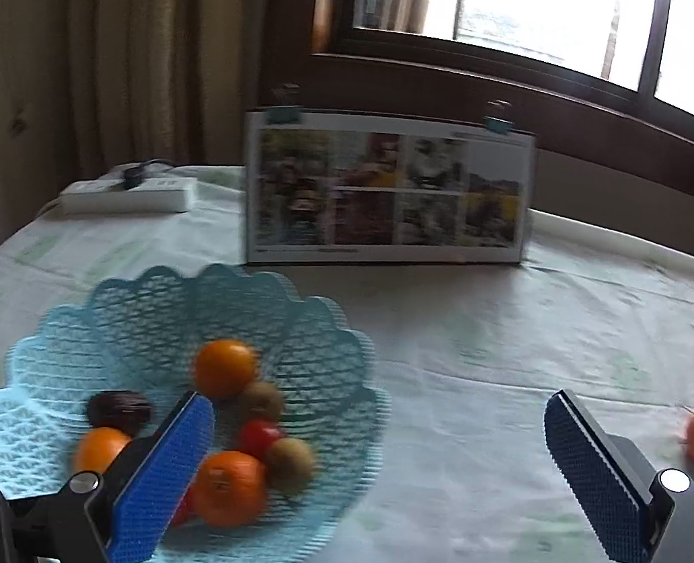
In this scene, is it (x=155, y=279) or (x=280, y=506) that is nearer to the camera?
(x=280, y=506)

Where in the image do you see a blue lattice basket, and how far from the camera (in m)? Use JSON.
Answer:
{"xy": [145, 304], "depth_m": 0.262}

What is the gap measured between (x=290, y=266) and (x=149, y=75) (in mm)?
531

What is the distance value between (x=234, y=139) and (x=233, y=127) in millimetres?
25

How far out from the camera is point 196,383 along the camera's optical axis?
23.1 centimetres

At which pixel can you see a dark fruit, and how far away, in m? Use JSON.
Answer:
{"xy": [120, 409], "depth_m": 0.190}

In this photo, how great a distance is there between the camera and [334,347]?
9.36 inches

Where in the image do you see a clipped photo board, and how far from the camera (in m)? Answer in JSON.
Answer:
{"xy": [391, 189], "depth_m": 0.383}

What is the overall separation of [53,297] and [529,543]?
1.353 feet

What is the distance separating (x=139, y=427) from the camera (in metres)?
0.199

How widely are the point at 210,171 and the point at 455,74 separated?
0.477 meters

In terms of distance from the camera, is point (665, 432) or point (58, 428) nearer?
point (58, 428)

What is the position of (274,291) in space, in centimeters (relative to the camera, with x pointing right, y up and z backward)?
(-4.8, -0.7, -26.7)

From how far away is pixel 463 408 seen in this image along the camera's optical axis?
0.259 m

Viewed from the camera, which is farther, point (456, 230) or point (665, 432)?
point (456, 230)

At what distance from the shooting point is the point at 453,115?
728 mm

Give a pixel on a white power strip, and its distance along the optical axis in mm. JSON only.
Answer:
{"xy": [132, 195], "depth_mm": 450}

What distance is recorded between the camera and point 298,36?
70.8cm

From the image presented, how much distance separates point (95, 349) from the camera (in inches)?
9.30

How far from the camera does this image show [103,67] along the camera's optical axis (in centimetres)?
62.7

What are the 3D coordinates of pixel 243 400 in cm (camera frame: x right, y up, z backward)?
(-5.9, -6.7, -22.3)
